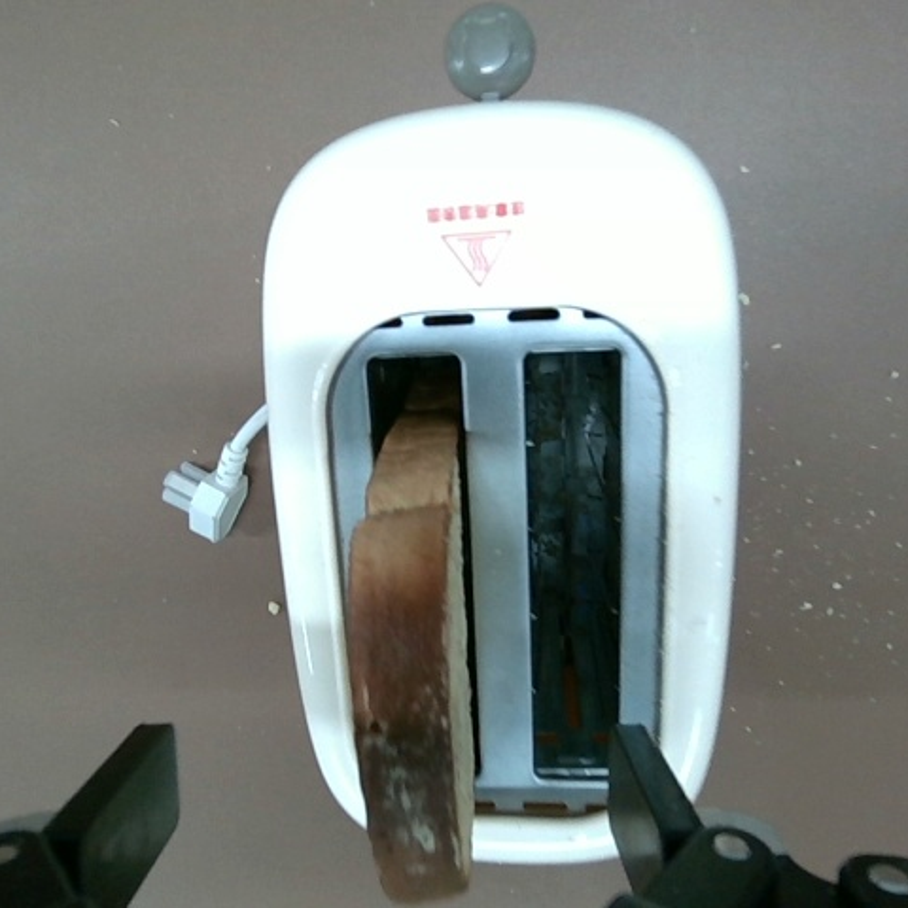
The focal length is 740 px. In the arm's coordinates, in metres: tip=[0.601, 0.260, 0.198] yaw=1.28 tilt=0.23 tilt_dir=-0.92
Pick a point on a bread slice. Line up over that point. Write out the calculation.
Bread slice: at (407, 625)
Going straight down, the gripper lands at: (395, 739)
Gap right in the image ≈ 0.007 m
Gap up in the image ≈ 0.037 m
Image right, in the arm's axes = (cos(yaw), sin(yaw)) = (cos(1.28), sin(1.28)) = (0.287, 0.958)
Image up, in the arm's axes = (-sin(yaw), cos(yaw)) = (-0.958, 0.287)
Move = gap right × image right + gap up × image up = 0.007 × (0.287, 0.958) + 0.037 × (-0.958, 0.287) = (-0.033, 0.017) m
New position = tip + move = (0.601, 0.260) + (-0.033, 0.017) = (0.568, 0.277) m
Distance to move = √((-0.033)² + 0.017²) = 0.037 m
Lined up already (within 0.02 m)? 0.037 ≥ 0.02, so no
